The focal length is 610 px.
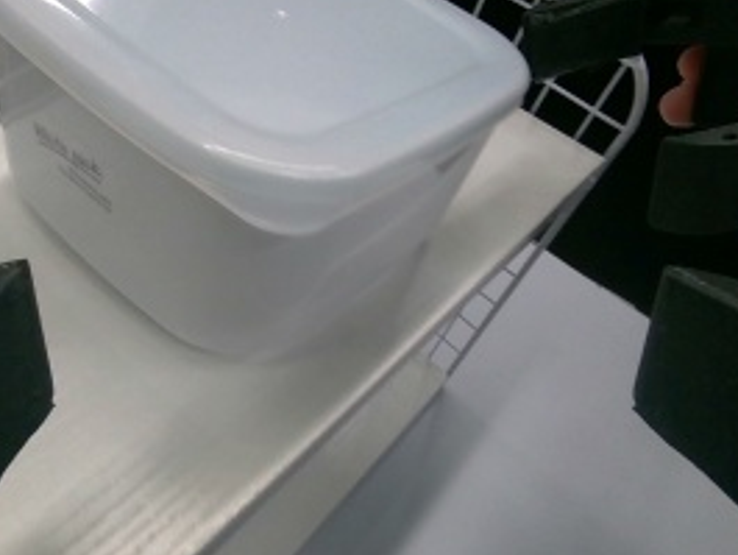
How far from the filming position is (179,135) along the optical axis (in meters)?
0.109

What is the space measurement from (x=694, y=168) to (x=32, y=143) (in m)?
0.157

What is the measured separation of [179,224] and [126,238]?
0.073ft

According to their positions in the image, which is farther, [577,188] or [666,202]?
[577,188]

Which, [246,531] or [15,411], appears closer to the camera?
[15,411]

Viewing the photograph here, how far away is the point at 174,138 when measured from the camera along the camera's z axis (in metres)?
0.109

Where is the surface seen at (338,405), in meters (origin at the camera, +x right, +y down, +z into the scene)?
(-0.008, 0.033, 0.154)

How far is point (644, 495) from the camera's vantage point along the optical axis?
435mm

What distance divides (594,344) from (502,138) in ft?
0.982

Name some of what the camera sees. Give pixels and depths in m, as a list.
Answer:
- container [254,143]: 0.111 m

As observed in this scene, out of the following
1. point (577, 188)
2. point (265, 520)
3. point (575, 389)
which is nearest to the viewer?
point (577, 188)

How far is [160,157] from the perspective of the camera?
11.2 centimetres

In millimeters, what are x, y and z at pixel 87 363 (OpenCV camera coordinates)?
(-69, 21, 140)

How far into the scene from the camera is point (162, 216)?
0.132 metres

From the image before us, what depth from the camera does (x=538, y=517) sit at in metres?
0.393

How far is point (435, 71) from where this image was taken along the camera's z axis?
16.3cm

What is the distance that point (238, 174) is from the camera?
0.356ft

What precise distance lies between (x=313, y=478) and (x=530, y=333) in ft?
0.811
